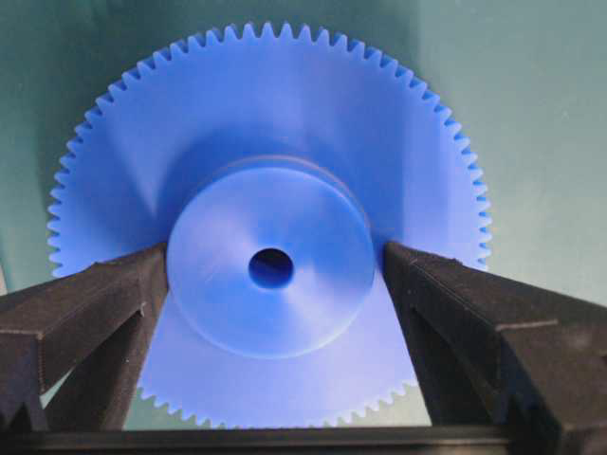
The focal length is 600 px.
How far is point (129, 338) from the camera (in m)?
0.138
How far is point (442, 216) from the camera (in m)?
0.166
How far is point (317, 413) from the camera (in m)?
0.187
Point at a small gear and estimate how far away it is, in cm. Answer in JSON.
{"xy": [270, 257], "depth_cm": 17.1}
